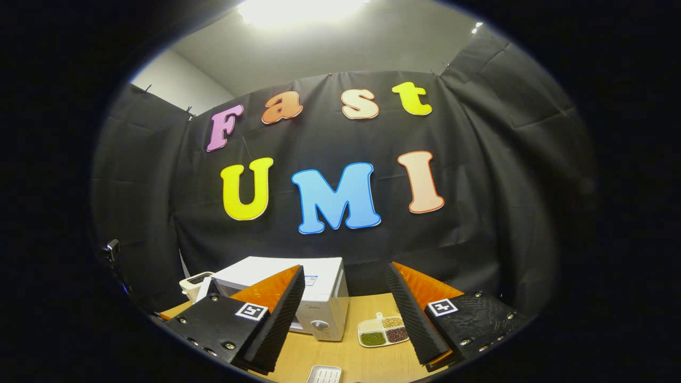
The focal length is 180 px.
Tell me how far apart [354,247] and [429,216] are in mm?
358

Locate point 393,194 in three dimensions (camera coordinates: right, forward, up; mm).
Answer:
(219, 701, 3)

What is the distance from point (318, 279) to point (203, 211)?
0.77 meters

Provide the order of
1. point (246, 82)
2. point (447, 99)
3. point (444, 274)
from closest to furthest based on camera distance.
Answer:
1. point (444, 274)
2. point (447, 99)
3. point (246, 82)

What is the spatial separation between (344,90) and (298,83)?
0.937 ft

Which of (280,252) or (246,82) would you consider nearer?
(280,252)

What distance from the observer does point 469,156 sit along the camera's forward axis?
0.65 metres

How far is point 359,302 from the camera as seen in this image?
0.54 m

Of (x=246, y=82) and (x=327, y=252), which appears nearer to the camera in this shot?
(x=327, y=252)

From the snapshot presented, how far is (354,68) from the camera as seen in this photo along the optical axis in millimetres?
1571

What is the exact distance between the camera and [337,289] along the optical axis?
0.39 metres

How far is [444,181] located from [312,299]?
0.74 metres

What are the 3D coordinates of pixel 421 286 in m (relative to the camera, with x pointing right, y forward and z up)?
(0.057, 0.096, -0.074)

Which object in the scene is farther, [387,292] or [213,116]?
[213,116]

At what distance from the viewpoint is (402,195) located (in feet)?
2.29

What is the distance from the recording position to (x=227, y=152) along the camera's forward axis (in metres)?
0.74

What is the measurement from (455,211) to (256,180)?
36.53 inches

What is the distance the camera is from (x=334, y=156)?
28.50 inches

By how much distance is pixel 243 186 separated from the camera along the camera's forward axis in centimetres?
71.7

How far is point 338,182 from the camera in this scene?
2.333 ft

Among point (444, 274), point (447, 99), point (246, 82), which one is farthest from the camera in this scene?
point (246, 82)

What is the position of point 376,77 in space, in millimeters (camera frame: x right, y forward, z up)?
(208, 779, 802)

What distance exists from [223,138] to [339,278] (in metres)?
0.97
